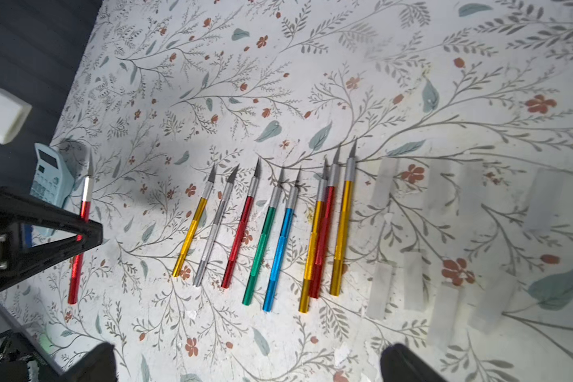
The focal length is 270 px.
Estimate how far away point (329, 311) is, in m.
0.229
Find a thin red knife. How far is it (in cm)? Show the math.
Location: (256, 175)
Edges: (224, 287), (259, 165)
Size in pixels = sqrt((259 - 224)^2 + (287 - 165)^2) = 127 px
Physical size: about 12.8 cm
Depth = focal length * physical size / size in pixels = 270 * 12.8 / 127 = 27.2 cm
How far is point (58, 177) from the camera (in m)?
0.478
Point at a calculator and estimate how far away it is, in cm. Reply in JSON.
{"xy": [51, 187], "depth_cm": 48.7}
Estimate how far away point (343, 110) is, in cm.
26.8
